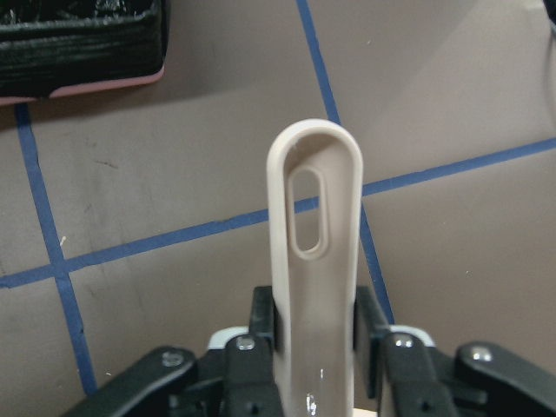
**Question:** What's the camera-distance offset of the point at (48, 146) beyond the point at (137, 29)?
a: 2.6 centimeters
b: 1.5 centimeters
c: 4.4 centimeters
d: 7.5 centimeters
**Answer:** d

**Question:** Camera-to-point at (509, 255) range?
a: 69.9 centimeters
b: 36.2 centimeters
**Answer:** b

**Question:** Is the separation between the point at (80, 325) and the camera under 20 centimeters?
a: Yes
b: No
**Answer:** b

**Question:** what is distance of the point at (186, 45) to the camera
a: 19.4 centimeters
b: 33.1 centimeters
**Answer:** b

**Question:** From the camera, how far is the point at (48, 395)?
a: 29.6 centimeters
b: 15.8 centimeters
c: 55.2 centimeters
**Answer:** a

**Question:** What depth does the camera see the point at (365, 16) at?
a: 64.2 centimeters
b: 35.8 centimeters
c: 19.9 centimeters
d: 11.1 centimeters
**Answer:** b

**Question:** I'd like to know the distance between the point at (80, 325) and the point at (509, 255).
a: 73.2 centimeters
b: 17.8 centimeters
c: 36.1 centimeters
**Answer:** c

